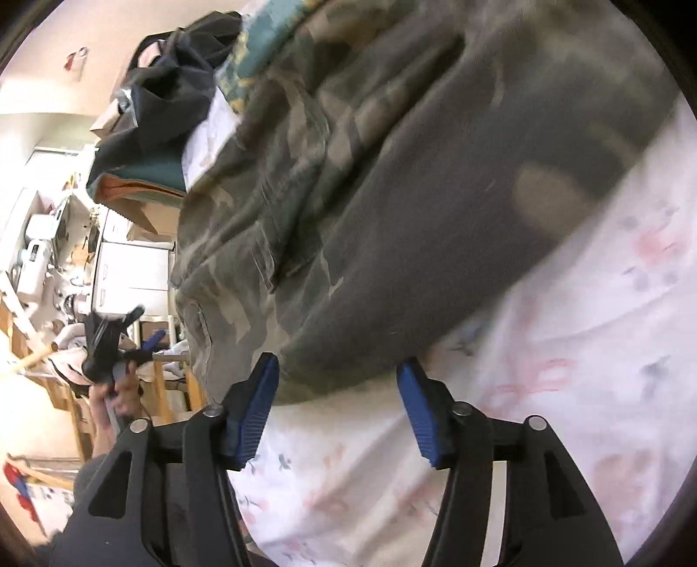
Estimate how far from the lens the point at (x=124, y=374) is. The depth is 31.1 centimeters.
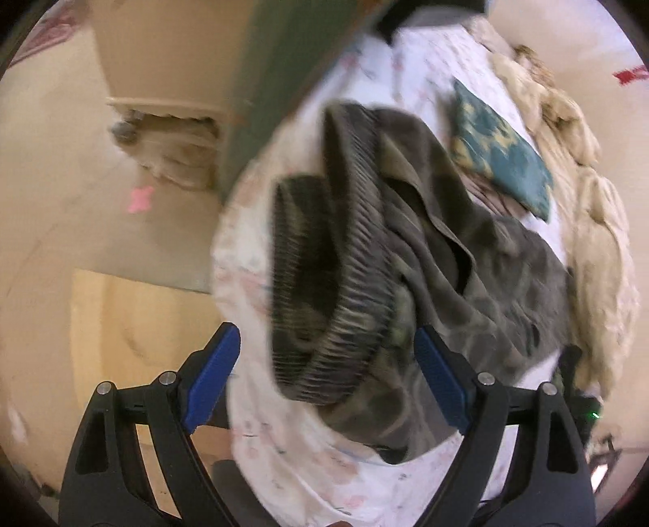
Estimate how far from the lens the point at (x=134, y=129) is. The depth is 44.9 centimeters.
